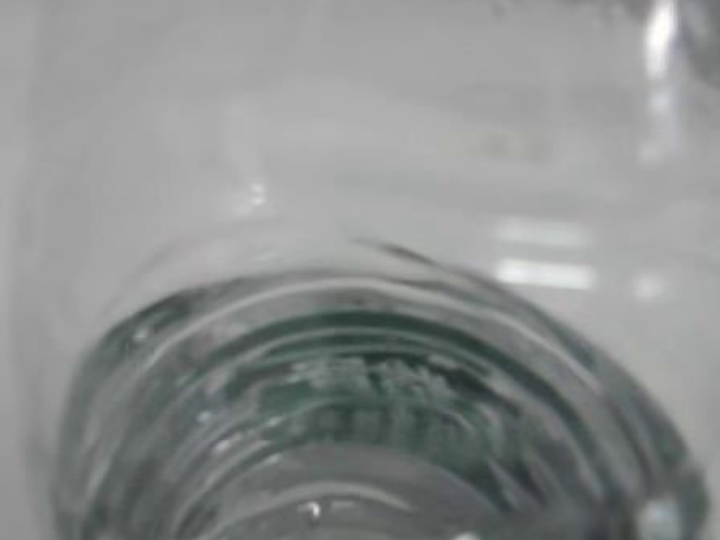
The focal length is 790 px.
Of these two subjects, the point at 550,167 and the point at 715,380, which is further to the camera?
the point at 550,167

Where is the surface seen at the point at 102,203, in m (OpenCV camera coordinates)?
(-0.095, -0.024, 0.288)

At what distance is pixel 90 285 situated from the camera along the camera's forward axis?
0.248m

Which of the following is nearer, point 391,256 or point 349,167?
point 391,256

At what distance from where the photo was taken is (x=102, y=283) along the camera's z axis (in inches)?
9.78

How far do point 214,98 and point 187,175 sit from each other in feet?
0.192

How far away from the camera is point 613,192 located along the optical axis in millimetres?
327

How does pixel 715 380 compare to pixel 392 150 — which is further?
pixel 392 150

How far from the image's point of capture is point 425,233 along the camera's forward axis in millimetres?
292

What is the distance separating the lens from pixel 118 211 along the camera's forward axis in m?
0.285

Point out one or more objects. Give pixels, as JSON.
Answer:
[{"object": "bottle", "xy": [415, 330]}]

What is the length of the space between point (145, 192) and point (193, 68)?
0.312 feet

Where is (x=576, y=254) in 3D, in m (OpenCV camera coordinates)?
(0.078, -0.005, 0.289)

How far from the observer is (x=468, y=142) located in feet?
1.138

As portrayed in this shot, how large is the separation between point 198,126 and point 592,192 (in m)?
0.165

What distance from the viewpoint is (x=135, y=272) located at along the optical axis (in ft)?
0.837

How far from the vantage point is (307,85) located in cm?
36.7

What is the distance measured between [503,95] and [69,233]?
213mm
